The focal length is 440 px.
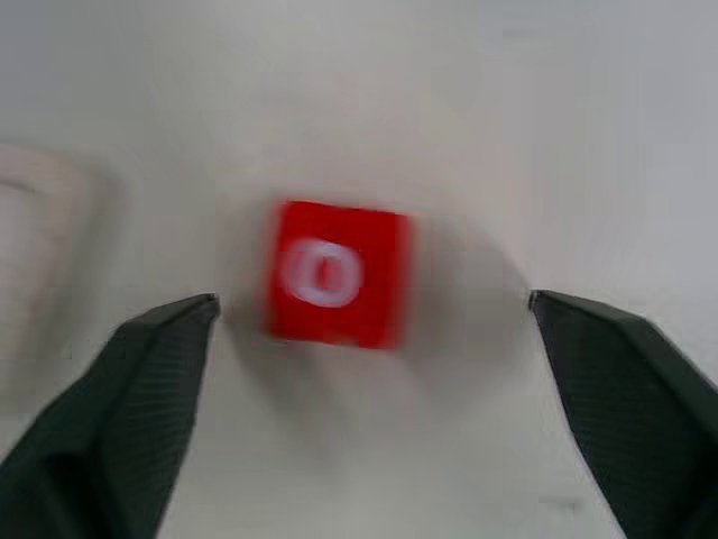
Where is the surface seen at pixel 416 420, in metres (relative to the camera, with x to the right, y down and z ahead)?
(0.015, 0.036, 0.105)

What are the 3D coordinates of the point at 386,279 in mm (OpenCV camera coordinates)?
(8, 2, 97)

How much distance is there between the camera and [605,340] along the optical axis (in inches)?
2.86

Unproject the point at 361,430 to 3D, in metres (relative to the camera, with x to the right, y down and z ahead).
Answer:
(0.002, 0.039, 0.106)

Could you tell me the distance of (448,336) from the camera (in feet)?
0.35

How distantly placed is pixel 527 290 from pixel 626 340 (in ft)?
0.12

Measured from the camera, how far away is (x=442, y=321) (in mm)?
106

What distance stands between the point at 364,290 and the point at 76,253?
0.07 m

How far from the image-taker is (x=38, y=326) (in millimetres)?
103

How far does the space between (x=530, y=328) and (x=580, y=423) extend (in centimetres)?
2.8

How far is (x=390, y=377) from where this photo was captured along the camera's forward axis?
10.6 centimetres

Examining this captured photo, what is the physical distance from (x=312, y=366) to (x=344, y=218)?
0.04m

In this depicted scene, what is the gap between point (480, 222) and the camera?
10.8 cm

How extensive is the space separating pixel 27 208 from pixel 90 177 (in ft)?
0.05

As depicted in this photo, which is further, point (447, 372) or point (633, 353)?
point (447, 372)

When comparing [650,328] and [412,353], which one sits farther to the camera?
[412,353]

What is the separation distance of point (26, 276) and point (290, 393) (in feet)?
0.22

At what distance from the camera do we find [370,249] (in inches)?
3.83

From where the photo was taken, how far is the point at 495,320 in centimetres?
10.5

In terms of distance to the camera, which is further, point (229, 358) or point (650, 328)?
point (229, 358)

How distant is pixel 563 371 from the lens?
0.09 meters
